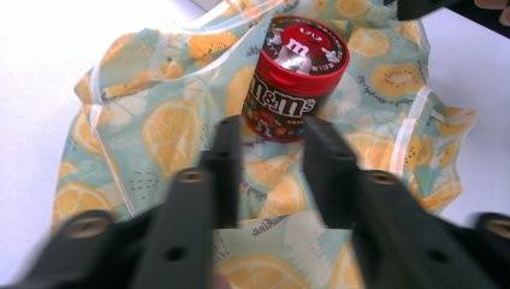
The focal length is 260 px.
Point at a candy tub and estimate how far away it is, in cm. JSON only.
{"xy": [295, 77], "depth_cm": 15.6}
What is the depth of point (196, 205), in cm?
6.6
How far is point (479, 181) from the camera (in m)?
0.231
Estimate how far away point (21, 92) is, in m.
0.208
